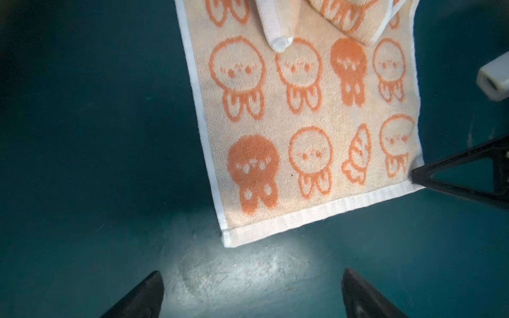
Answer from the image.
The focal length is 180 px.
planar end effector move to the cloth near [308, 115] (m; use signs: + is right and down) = (0.056, -0.051)
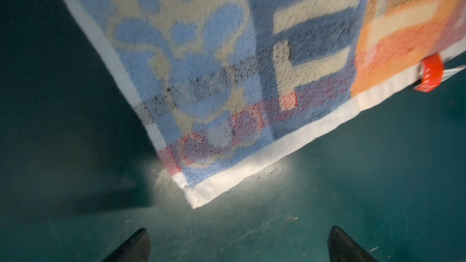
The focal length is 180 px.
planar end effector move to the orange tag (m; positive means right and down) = (0.133, -0.065)
